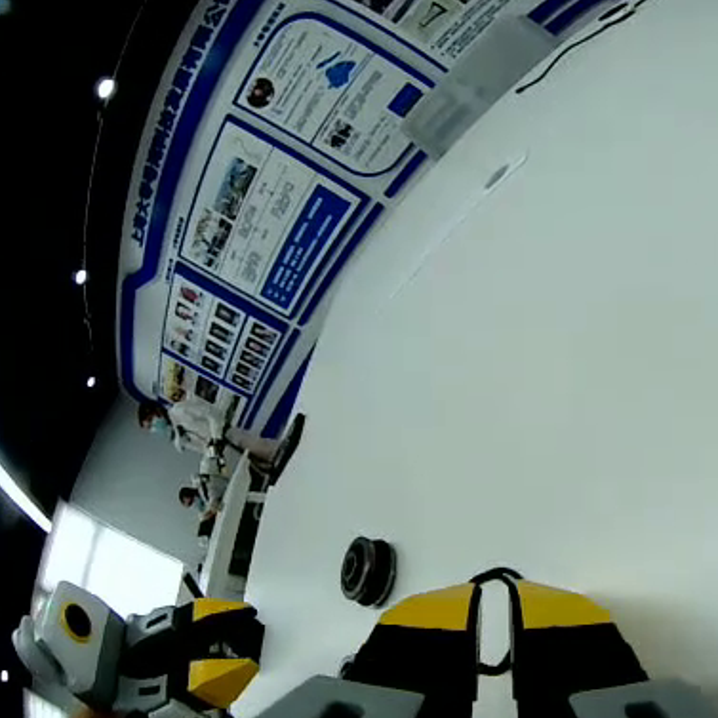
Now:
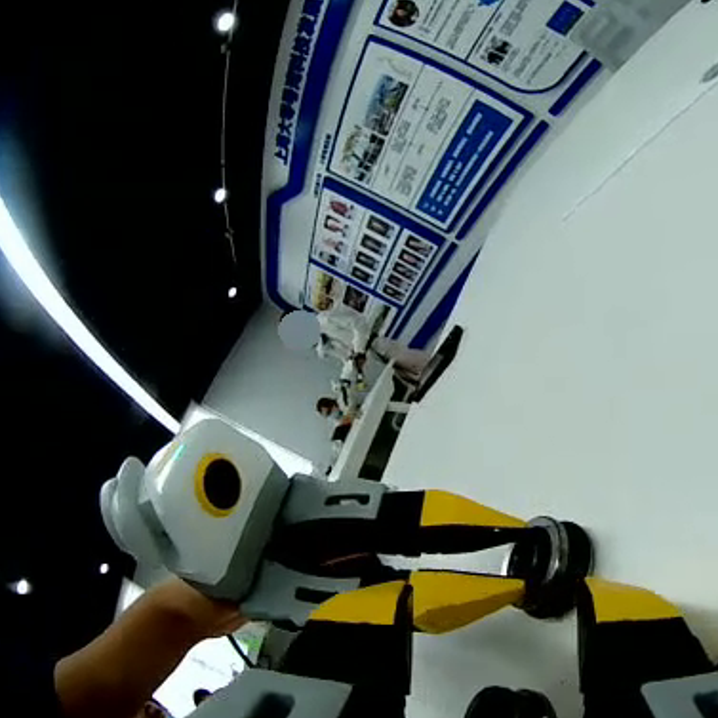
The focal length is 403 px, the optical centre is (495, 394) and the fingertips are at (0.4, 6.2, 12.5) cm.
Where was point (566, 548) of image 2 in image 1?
[376, 553]
